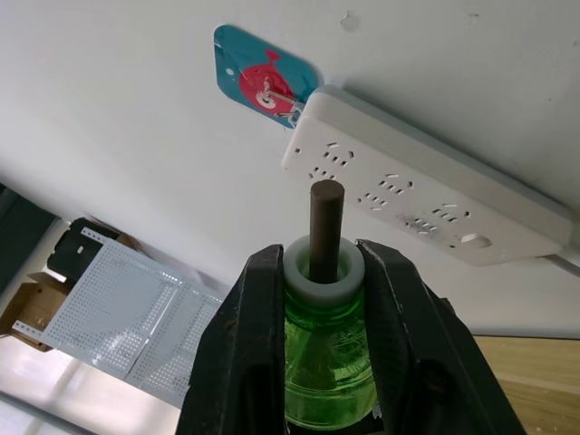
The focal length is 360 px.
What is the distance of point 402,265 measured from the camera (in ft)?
0.264

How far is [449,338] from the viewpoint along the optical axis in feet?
0.210

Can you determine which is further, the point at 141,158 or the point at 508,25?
the point at 141,158

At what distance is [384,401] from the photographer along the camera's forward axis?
72mm

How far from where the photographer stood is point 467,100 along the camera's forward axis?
17.3 cm

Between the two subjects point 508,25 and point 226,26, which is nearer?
point 508,25

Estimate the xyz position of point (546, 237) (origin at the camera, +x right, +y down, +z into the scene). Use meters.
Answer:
(0.143, 0.010, 0.196)

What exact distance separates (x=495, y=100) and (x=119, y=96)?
1.049 ft

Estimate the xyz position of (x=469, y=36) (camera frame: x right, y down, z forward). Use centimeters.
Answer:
(7.4, -7.6, 14.5)

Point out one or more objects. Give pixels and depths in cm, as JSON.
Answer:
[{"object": "translucent green liquid bottle", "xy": [331, 363], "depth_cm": 9.4}]

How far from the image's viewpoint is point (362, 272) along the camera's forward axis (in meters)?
0.087

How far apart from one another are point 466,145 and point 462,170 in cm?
1.7

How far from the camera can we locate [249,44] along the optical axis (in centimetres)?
20.3

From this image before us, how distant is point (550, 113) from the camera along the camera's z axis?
16.1 cm

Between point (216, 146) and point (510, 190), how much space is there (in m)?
0.243

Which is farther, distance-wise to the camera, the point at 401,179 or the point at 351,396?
the point at 401,179

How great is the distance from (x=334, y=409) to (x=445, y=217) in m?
0.156

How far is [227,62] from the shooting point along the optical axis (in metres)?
0.222
